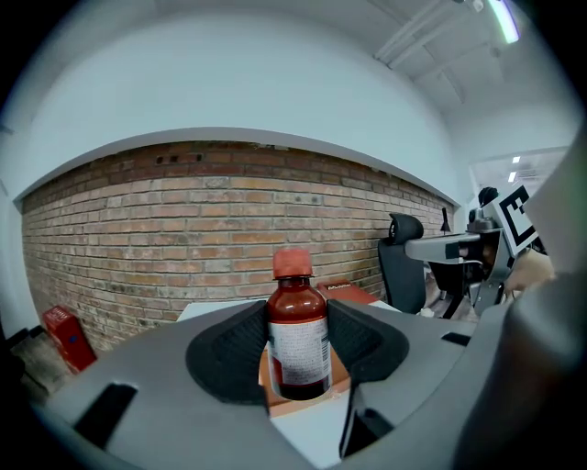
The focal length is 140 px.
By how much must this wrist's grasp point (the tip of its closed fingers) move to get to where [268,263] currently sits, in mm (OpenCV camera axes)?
(-120, 74, 468)

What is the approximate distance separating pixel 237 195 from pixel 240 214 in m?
0.077

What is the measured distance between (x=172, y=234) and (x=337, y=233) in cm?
74.3

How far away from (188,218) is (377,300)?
0.802 m

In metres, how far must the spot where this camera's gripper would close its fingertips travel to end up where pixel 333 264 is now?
0.611

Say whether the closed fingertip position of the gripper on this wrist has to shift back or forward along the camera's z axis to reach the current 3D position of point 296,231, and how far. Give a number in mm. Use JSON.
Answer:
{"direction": "forward", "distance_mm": 503}

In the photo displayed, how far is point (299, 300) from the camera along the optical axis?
0.080m

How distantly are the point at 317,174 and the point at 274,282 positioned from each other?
54.0 cm

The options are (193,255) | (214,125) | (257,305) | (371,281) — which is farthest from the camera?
(371,281)

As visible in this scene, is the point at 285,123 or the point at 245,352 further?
the point at 285,123

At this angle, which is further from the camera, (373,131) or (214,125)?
(373,131)

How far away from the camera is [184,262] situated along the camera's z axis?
0.468 meters

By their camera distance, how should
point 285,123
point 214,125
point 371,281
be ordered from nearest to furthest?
point 214,125, point 285,123, point 371,281

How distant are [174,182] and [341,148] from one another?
0.716m

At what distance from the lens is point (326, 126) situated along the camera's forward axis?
48.4 cm

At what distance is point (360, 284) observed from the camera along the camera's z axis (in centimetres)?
75.0

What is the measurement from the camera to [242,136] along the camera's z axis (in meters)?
0.441

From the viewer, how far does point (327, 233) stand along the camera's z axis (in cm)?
66.4

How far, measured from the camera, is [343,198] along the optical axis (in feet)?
2.251

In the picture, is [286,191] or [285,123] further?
[286,191]

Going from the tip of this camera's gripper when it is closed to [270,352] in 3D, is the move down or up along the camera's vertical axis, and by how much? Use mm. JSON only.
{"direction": "down", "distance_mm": 33}

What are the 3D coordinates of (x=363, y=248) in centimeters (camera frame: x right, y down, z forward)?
(39.5, 8.1, 74.2)

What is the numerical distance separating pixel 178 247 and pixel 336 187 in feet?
2.510

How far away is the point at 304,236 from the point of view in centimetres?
62.6

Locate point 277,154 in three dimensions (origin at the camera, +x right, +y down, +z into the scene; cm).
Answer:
(-7.6, -35.6, 56.8)

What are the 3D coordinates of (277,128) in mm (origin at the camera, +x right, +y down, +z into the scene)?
(-61, -379, 426)

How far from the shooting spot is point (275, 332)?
3.17 inches
